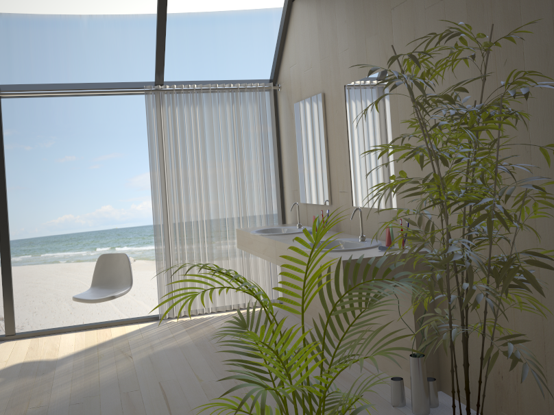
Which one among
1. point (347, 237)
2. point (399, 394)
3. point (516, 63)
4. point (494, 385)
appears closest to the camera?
point (516, 63)

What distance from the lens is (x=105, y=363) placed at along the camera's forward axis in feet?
14.2

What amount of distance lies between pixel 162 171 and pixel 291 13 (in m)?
1.80

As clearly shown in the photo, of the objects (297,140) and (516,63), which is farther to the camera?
(297,140)

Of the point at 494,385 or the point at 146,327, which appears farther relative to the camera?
the point at 146,327

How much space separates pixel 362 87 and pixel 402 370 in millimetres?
1797

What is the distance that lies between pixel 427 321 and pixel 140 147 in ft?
45.2

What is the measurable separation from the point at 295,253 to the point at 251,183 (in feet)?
5.86

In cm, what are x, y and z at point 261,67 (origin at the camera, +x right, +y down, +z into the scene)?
(-40, -364, 1554)

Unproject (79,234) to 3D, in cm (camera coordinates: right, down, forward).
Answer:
(-491, 67, 1510)

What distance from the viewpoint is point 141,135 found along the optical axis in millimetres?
15347

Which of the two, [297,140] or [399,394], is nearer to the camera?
[399,394]

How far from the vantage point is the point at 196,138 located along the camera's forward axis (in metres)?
5.45

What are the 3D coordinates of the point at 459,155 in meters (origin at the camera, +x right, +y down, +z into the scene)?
(0.62, -0.18, 2.08)

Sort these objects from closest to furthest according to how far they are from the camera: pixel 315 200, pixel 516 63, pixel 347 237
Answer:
pixel 516 63, pixel 347 237, pixel 315 200

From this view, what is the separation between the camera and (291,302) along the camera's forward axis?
1866 mm

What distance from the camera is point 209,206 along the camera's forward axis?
216 inches

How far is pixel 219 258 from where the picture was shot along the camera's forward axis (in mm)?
5558

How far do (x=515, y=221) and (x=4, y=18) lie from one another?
14941mm

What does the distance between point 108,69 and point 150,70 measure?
104 centimetres

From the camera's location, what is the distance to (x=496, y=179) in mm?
2095

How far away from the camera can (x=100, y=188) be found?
49.9 ft

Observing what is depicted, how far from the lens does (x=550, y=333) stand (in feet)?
8.36
